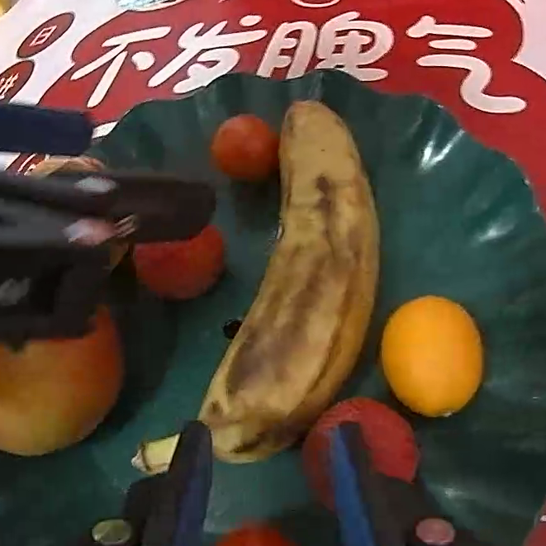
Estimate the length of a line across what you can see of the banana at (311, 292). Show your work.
Physical size ≈ 3.4 cm
Edges: (263, 278), (371, 310)
Apparent size = √((371 − 263)² + (310 − 278)²) = 113 px
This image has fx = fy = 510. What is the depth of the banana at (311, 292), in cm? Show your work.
Distance from the camera = focal length × physical size / apparent size = 510 × 3.4 / 113 = 15.3 cm
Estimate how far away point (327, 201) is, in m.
0.158
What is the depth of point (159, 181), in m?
0.122
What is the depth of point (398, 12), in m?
0.259
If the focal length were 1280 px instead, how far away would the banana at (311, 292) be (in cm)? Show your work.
Distance from the camera = focal length × physical size / apparent size = 1280 × 3.4 / 113 = 38.5 cm
